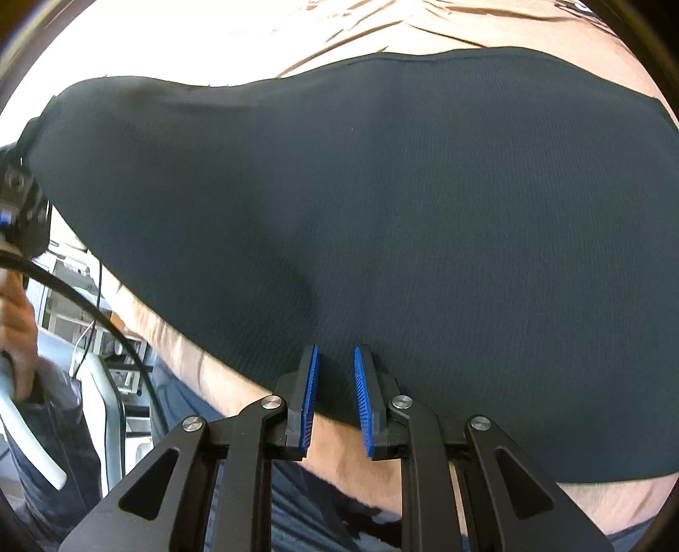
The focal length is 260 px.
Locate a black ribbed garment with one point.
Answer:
[382,204]

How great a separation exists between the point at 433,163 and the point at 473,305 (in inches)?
3.45

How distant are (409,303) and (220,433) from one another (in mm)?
99

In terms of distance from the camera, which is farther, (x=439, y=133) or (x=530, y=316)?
(x=439, y=133)

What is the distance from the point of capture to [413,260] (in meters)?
0.131

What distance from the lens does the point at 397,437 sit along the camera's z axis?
0.216 ft

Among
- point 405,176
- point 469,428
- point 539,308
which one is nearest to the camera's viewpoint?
point 469,428

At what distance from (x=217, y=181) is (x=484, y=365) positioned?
211 mm

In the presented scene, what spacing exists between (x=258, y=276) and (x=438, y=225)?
10.4 cm

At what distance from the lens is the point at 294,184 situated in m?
0.166

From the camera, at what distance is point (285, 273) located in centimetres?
14.8

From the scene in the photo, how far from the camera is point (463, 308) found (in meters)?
0.118

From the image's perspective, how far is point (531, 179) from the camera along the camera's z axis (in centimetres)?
11.6

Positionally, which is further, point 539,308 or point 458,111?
point 458,111

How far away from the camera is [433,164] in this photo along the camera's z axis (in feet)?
0.467

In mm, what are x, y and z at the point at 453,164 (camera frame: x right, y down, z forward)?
(69, -73, 139)

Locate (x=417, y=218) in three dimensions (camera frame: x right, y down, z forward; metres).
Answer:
(0.042, -0.036, 0.135)

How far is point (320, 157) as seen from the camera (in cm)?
16.6
